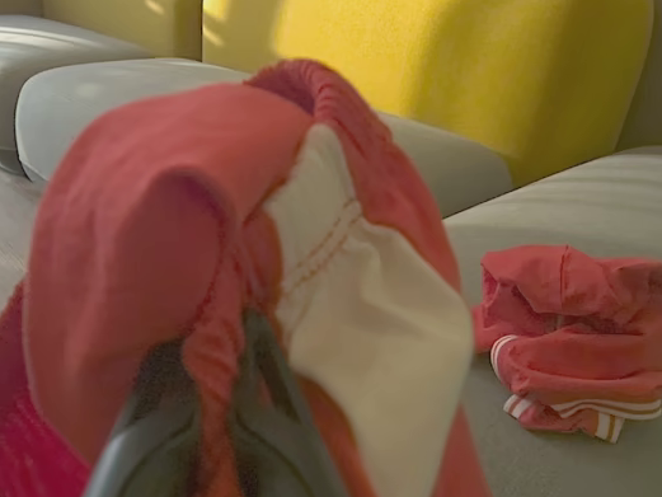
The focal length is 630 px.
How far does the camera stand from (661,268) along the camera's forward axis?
498 millimetres

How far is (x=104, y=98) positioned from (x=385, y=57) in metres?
0.601

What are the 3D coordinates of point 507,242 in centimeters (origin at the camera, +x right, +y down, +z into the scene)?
(19.9, -0.7, 76.0)

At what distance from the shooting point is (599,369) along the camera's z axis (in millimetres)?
482

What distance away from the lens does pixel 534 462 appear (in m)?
0.469

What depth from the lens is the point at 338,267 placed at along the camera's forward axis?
100 millimetres

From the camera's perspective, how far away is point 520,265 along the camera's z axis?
516mm

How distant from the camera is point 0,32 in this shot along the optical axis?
6.138 feet

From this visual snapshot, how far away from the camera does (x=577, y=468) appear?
463mm

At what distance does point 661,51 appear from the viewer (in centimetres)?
130.1

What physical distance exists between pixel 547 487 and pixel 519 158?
85.9cm

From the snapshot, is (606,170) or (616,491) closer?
(616,491)

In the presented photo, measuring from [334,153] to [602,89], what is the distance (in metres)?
1.240

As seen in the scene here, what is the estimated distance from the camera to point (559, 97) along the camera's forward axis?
46.73 inches

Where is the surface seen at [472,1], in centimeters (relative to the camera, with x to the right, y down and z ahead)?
(25.8, -46.3, 122.4)

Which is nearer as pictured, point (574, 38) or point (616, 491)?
point (616, 491)

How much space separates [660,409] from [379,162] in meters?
0.445

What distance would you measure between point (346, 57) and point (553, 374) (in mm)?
1100

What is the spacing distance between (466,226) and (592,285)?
1.106 ft

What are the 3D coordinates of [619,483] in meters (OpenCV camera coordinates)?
(0.193, 0.160, 0.453)
